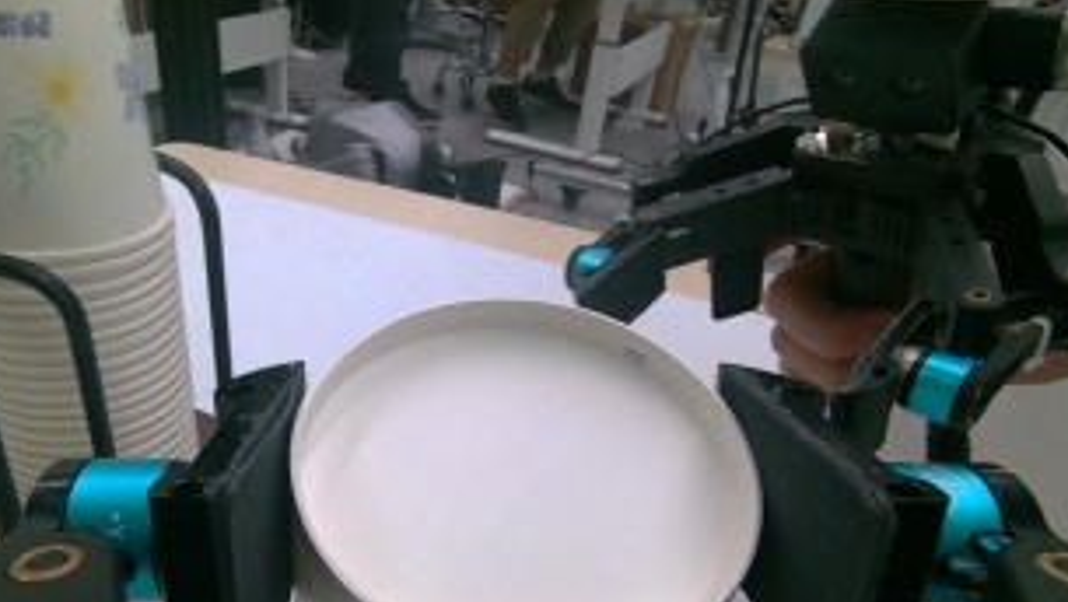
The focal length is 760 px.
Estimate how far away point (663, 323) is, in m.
0.47
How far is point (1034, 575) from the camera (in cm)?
6.4
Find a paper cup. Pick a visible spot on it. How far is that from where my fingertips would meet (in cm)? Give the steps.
Where the fingertips would meet: at (506, 463), depth: about 11.4 cm
Paper cup: at (526, 488), depth: about 9.1 cm
Ahead = object depth - fingertip depth = 9.1 - 11.4 = -2.3 cm
Right of the fingertips: about 0.1 cm
Down from the fingertips: about 0.2 cm
Total distance = sqrt(ahead^2 + right^2 + down^2) = sqrt((-2.3)^2 + 0.1^2 + 0.2^2) = 2.3 cm
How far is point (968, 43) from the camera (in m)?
0.18
